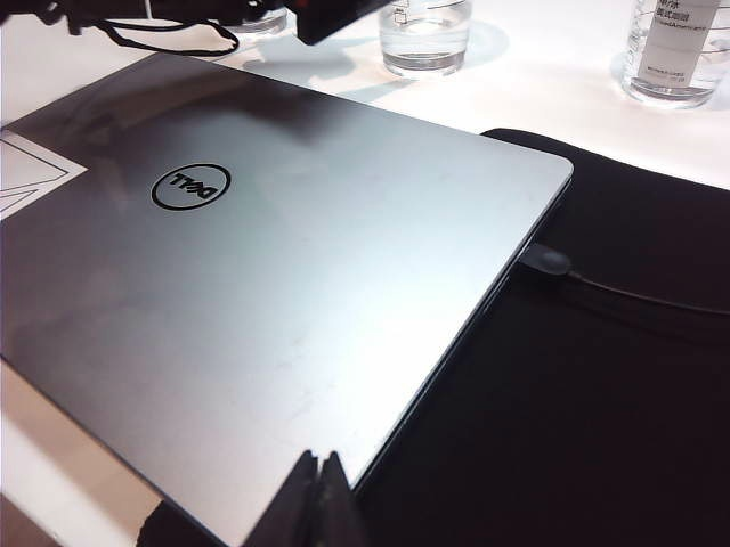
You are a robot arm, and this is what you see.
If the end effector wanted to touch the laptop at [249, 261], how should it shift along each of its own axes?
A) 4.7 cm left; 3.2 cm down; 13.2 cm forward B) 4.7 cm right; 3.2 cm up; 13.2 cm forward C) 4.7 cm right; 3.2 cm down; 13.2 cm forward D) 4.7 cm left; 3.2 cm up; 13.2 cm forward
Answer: A) 4.7 cm left; 3.2 cm down; 13.2 cm forward
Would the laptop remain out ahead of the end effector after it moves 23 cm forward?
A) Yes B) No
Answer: B) No
